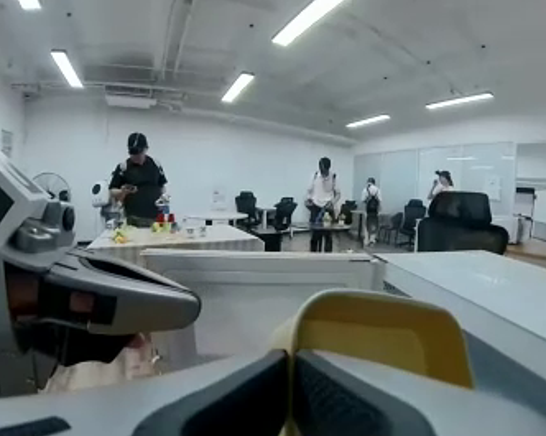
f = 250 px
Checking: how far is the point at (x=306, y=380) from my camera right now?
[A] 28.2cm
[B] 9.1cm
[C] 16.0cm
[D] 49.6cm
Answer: B
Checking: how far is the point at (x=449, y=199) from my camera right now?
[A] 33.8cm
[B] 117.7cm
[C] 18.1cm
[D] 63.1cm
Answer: B
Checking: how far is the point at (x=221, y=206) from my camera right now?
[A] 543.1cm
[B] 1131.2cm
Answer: A
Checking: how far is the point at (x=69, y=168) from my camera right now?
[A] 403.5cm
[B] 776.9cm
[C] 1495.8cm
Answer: A
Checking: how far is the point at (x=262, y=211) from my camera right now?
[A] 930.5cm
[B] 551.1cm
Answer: B
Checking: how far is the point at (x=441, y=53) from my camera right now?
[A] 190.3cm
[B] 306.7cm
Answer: B
